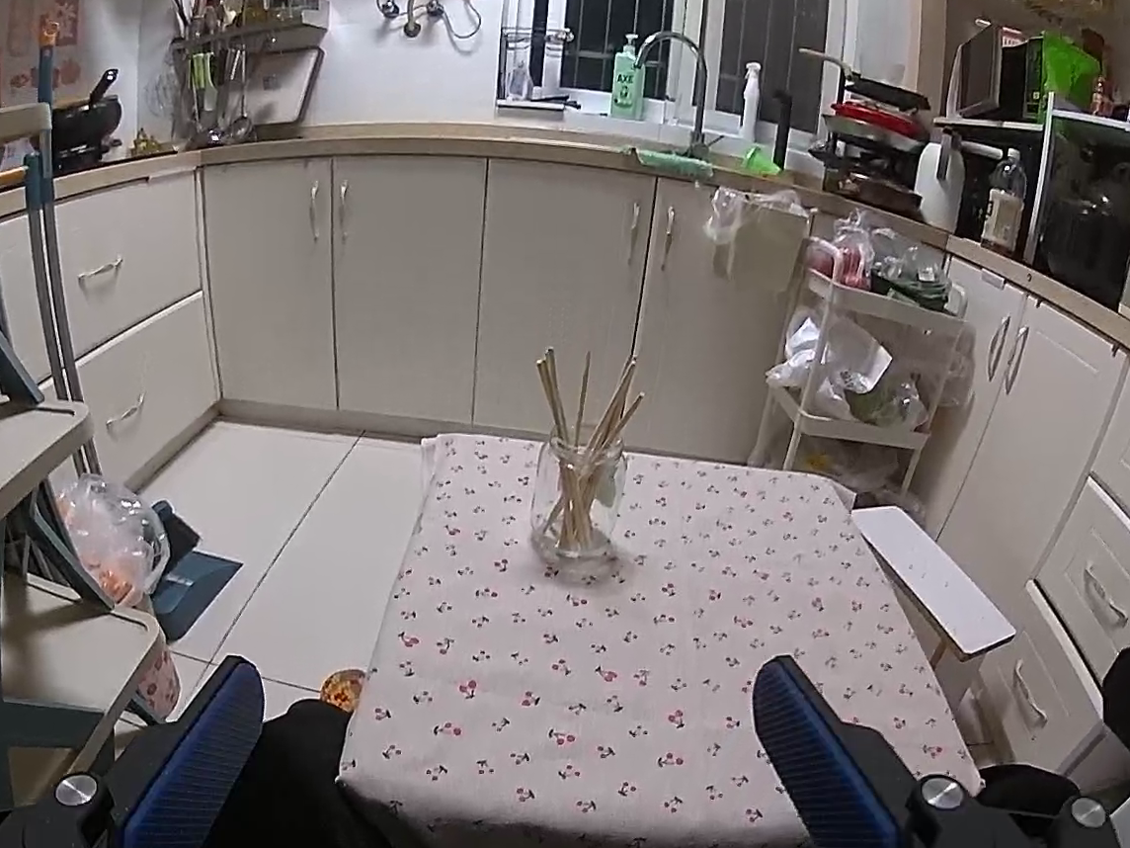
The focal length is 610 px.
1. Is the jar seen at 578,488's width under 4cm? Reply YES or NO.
NO
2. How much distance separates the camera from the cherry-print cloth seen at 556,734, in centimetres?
40.6cm
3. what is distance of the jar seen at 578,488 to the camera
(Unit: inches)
22.0in
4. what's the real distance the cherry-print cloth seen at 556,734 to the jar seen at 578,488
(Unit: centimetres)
23.4cm
